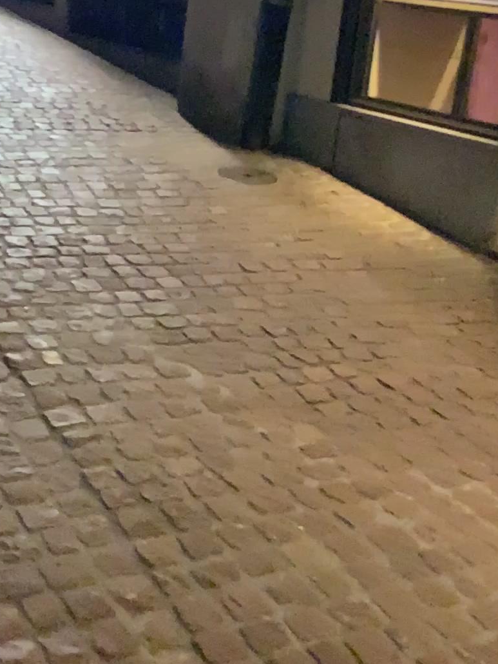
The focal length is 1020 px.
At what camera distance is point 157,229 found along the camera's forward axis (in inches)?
163

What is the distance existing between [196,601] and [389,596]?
42cm

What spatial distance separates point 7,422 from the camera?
2571mm

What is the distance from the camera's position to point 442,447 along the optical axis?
284 centimetres

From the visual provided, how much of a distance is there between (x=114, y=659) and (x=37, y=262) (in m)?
2.03

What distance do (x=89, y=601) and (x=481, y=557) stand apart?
93cm

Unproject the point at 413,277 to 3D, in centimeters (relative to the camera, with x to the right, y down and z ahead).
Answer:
(65, -21, 410)

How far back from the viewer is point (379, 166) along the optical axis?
4.97 m

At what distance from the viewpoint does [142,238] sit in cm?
402

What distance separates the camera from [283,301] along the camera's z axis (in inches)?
145

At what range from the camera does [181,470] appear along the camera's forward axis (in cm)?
250

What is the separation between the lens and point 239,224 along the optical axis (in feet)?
14.3

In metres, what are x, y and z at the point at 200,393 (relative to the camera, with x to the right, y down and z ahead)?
(-0.14, 0.18, 2.91)

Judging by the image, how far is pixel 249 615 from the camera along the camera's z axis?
6.69 feet

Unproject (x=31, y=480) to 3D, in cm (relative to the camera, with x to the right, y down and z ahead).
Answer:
(-51, 35, 235)
